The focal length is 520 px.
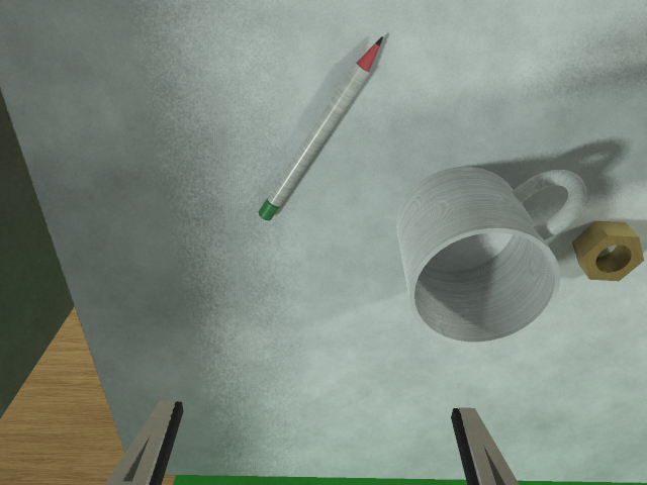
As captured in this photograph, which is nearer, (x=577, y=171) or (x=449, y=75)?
(x=449, y=75)

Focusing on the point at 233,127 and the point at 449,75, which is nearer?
the point at 449,75

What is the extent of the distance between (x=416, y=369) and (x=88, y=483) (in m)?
1.91

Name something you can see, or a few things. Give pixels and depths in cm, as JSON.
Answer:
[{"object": "nut", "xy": [613, 260], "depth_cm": 38.6}, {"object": "mug", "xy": [482, 267], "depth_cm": 39.3}, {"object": "pen", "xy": [319, 131], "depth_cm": 33.4}]

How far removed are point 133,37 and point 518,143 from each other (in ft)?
0.83

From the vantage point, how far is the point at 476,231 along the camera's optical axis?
0.950 ft

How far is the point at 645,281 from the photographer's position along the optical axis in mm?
406

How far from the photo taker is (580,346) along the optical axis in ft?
1.46

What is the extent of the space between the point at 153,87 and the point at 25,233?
0.46 meters

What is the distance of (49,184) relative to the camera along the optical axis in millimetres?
371

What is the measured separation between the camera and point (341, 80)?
32.7 centimetres

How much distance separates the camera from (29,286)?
694 mm

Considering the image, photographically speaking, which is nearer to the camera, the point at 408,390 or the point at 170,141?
the point at 170,141

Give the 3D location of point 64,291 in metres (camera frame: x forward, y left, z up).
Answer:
(0.783, 0.391, -0.074)

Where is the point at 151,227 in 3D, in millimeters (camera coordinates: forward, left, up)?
(389, 129, 11)

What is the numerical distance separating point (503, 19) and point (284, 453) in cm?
44.1

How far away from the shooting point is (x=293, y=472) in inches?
21.70

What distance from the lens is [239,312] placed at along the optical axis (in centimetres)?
43.2
